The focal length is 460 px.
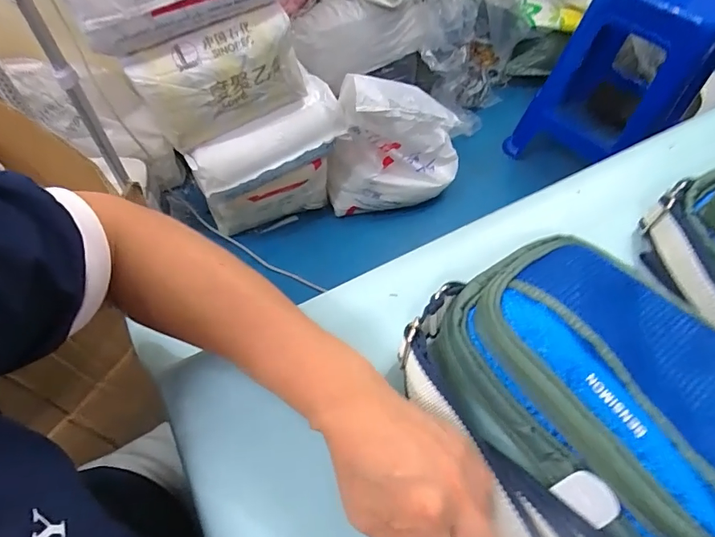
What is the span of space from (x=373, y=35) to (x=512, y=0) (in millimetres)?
519

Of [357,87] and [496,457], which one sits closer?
[496,457]

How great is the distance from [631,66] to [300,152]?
44.05 inches

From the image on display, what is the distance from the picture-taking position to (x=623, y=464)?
0.826 ft

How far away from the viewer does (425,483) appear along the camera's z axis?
0.780ft

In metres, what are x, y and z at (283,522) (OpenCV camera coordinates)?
(-0.047, 0.162, 0.291)

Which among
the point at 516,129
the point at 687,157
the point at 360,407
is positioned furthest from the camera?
the point at 516,129

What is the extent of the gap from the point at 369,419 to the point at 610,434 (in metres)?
0.136

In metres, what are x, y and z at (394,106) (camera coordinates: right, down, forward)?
(0.088, -0.391, 1.099)

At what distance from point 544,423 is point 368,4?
107.0 centimetres

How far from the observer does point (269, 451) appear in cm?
31.3

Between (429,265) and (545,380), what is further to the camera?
(429,265)

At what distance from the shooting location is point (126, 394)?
583 millimetres

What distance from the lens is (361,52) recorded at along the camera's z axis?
1.149 metres

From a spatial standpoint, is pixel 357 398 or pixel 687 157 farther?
pixel 687 157

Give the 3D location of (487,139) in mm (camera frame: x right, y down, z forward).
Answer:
(431, -428, 1513)

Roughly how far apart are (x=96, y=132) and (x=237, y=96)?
0.888ft

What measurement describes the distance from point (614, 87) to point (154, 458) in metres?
1.656

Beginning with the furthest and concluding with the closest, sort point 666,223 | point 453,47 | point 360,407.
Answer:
point 453,47 > point 666,223 > point 360,407

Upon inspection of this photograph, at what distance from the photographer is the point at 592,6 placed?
1198 mm

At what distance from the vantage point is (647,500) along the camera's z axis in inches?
9.72

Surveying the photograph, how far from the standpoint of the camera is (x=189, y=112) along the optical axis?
2.871 ft

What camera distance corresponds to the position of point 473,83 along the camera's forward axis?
4.942ft
